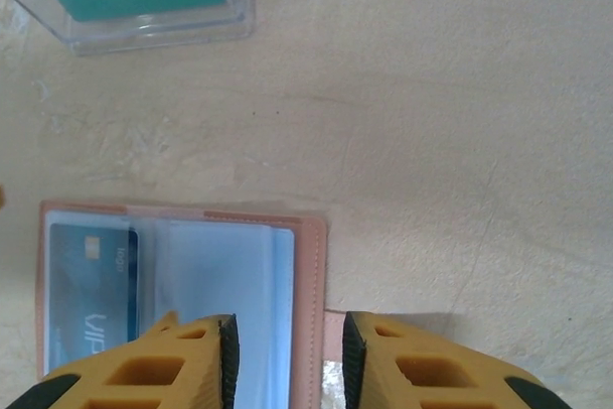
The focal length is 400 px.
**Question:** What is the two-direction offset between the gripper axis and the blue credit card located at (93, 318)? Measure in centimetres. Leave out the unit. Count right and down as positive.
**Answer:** -10.1, 7.7

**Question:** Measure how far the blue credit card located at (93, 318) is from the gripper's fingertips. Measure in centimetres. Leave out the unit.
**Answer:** 15.0

